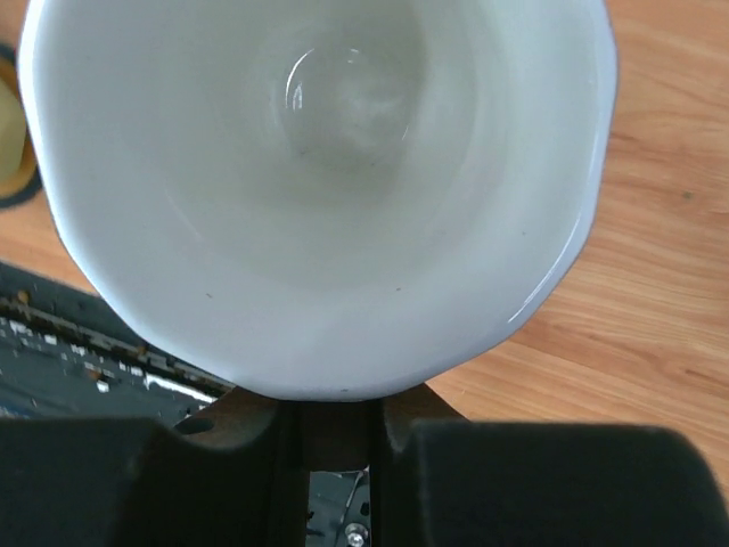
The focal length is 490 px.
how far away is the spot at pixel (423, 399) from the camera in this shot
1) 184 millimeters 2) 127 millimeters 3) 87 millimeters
3
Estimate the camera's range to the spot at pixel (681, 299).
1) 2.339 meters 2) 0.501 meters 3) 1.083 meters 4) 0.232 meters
4
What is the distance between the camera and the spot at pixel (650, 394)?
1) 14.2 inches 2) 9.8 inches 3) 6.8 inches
2
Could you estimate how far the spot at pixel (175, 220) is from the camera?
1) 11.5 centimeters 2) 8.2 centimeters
2
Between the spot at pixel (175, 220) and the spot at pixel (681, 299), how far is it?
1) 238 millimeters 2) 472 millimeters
1
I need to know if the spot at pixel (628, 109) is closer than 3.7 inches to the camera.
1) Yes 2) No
2
